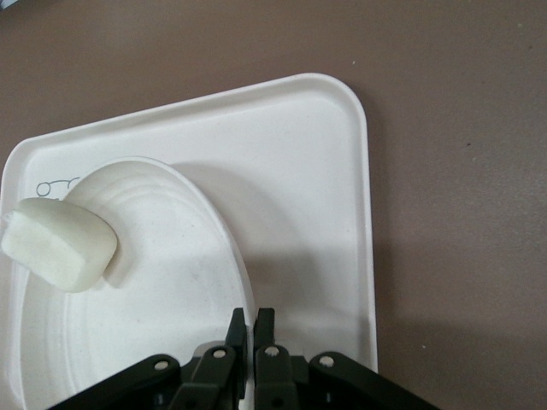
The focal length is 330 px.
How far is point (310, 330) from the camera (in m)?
0.170
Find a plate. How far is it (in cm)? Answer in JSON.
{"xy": [171, 282], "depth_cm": 19.5}
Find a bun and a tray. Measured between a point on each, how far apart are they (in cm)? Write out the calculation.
Bun: at (61, 243), depth ≈ 18.4 cm
Tray: at (300, 153), depth ≈ 18.4 cm
Gap across the image ≈ 14.3 cm
Depth gap = 18.4 − 18.4 = 0.0 cm
Straight-line distance = √(gap across the image² + depth gap²) = √(14.3² + 0.0²) = 14.3 cm
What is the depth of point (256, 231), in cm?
18.8
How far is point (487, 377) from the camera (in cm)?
14.0
